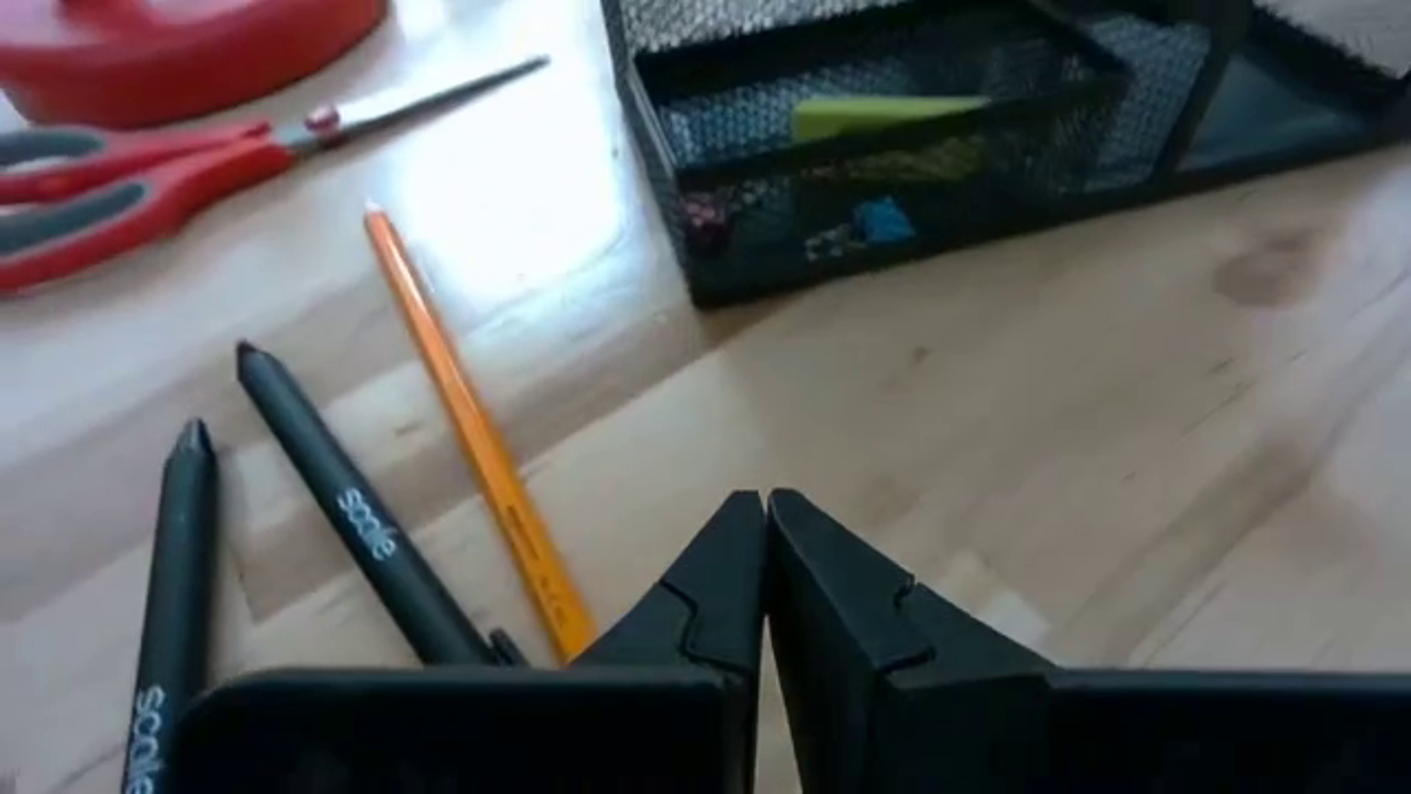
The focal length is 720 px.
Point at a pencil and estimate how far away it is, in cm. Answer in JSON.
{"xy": [501, 486], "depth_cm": 14.4}
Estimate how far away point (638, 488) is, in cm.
14.6
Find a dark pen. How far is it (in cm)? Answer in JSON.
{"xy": [184, 543], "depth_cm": 13.7}
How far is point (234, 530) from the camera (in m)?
0.14
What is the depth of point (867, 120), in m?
0.18
